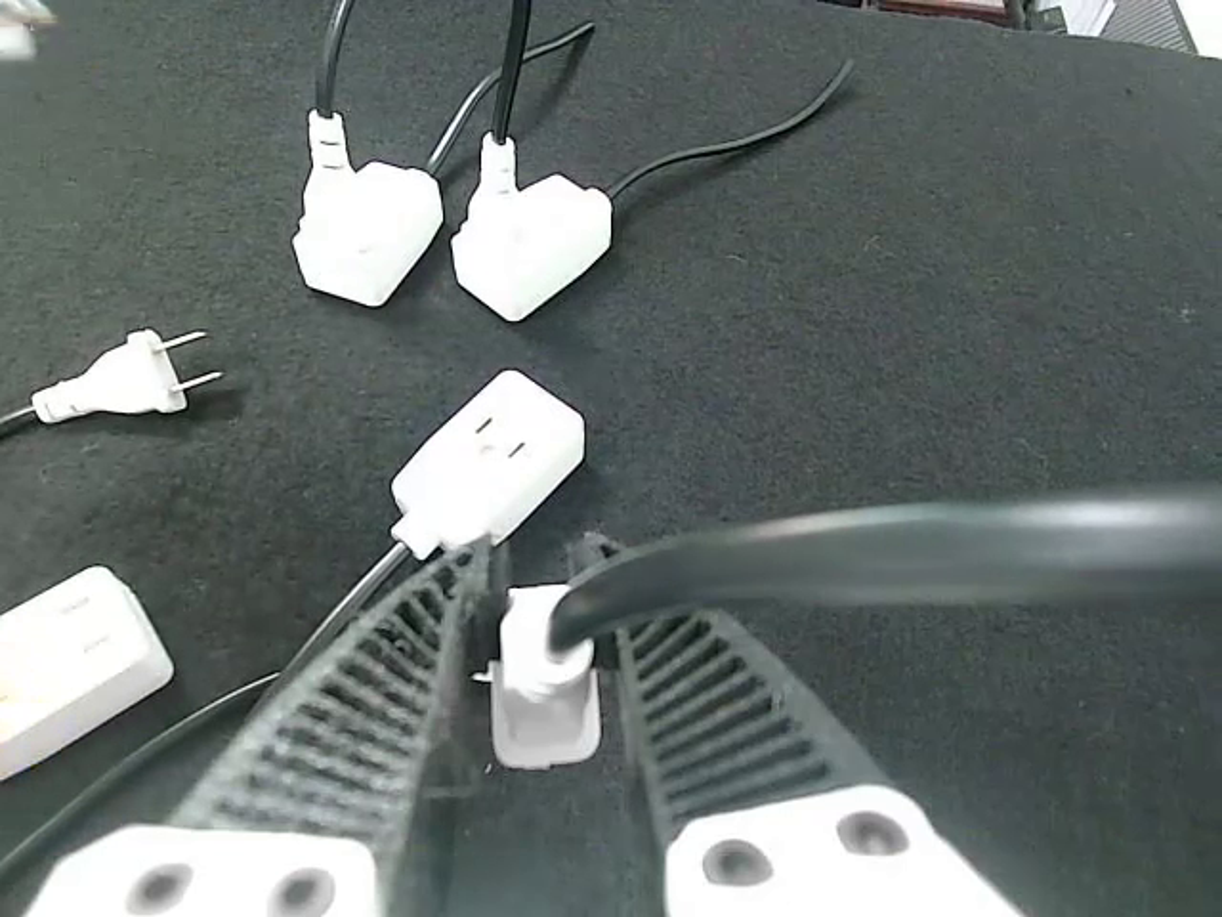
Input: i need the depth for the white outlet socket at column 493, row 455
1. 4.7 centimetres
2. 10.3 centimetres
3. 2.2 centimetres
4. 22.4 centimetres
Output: 4
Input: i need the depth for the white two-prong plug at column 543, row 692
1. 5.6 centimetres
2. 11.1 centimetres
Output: 2
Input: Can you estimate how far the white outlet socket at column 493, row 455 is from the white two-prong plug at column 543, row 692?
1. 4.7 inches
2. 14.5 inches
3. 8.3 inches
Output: 1
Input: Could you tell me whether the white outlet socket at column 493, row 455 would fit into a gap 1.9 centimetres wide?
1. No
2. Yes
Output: 1
